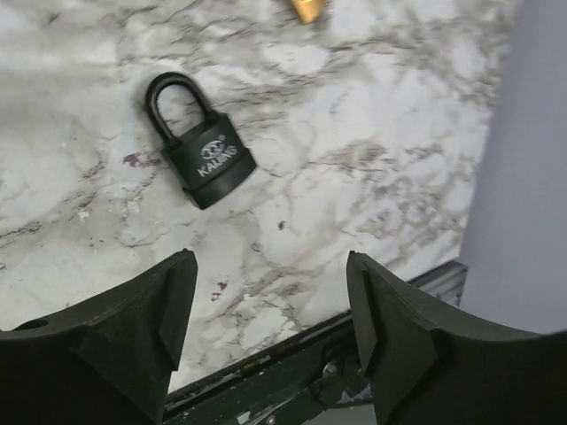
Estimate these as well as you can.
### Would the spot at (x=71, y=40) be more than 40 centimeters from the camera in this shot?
No

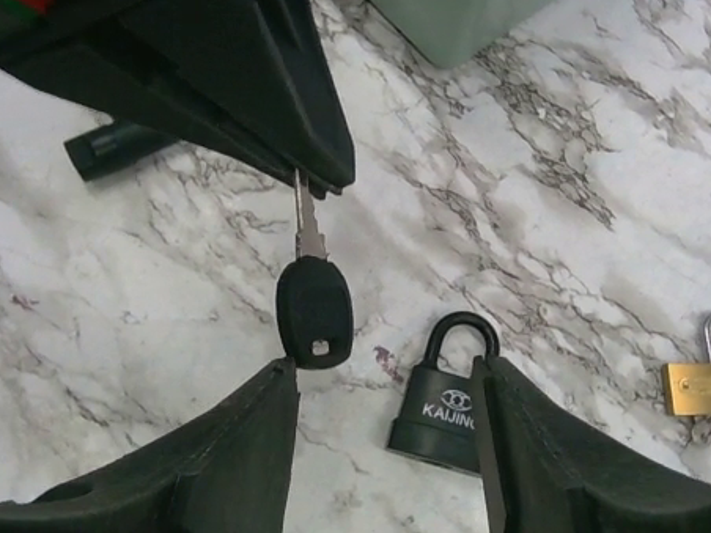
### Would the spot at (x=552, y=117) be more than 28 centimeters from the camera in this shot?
Yes

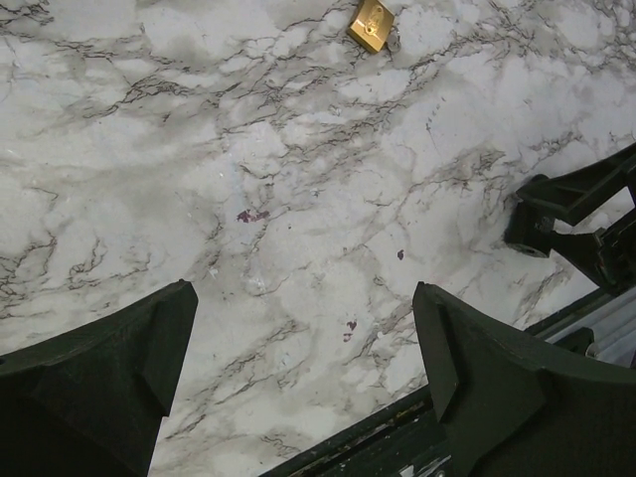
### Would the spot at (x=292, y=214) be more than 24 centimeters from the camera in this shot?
Yes

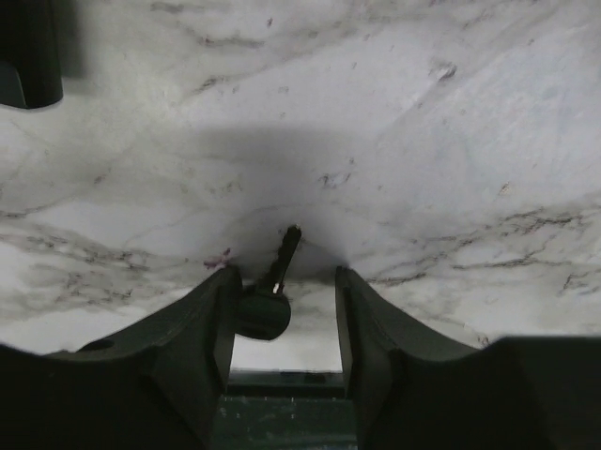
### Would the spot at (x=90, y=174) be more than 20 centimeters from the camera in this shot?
No

